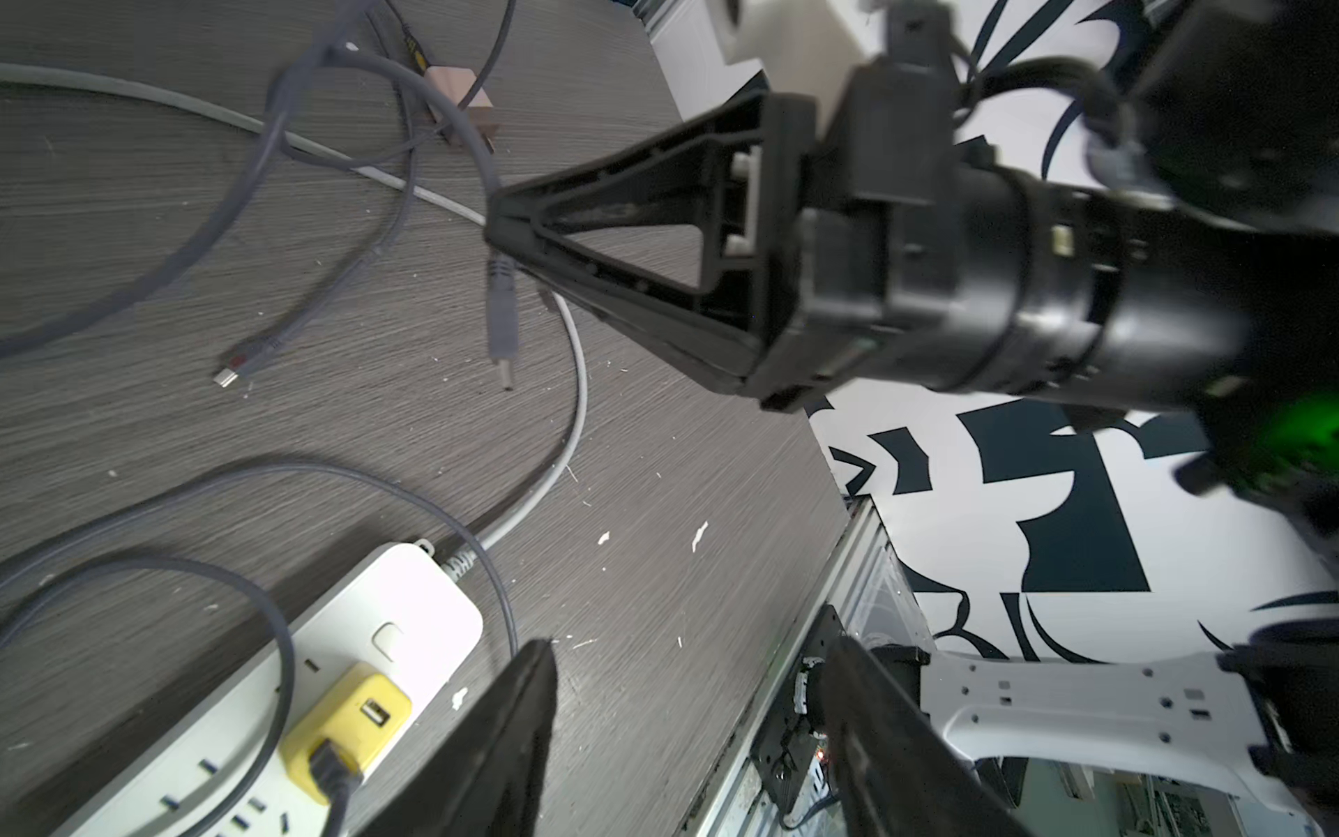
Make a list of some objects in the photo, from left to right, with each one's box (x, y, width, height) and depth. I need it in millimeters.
white power strip: [56, 541, 426, 296]; 247 mm
yellow usb charger: [280, 662, 132, 143]; 193 mm

